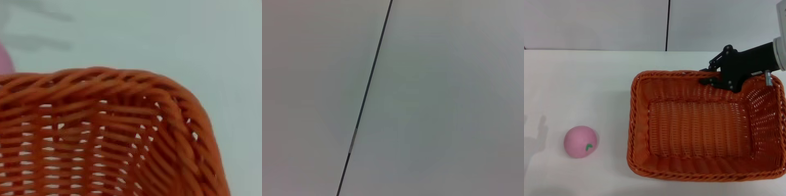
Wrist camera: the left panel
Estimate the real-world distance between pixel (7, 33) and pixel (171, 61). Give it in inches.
The distance is about 6.2 in.

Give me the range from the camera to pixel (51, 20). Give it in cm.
About 60.5 cm.

